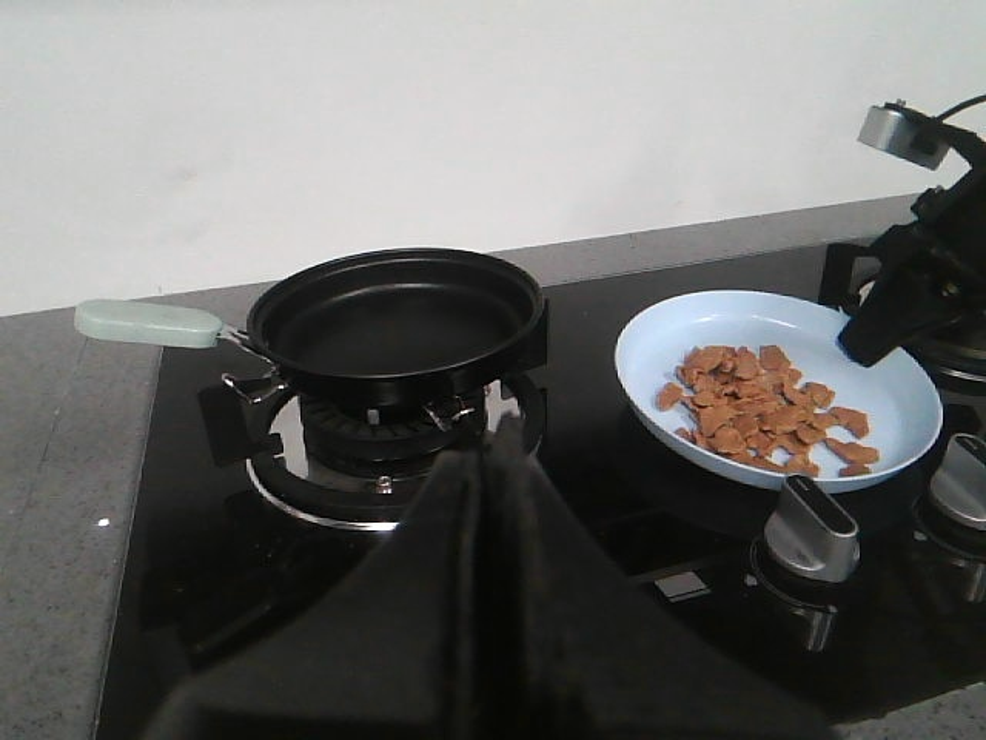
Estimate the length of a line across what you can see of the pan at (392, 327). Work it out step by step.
Actual size ≈ 19.0 cm
Edge pixels: (159, 344), (540, 318)
Size in the image = √((540 - 159)² + (344 - 318)²) = 382 px
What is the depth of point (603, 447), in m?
0.45
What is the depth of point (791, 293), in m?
0.63
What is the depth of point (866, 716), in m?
0.30
